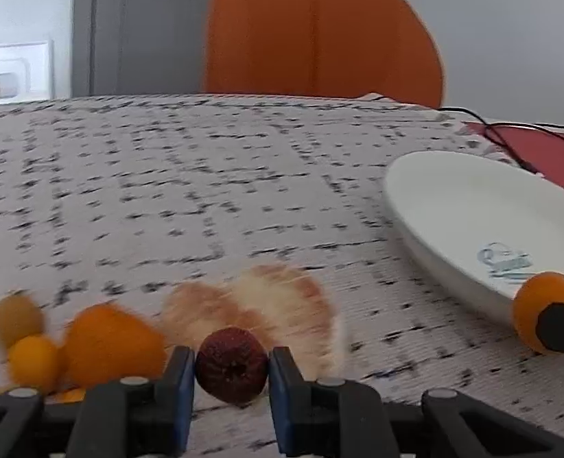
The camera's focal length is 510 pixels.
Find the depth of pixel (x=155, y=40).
roughly 1595 millimeters
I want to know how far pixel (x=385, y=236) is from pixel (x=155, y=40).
roughly 1490 millimeters
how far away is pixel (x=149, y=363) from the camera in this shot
roughly 184 millimeters
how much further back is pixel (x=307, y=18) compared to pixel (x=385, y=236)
roughly 477 millimeters
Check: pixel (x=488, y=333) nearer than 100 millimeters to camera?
nope
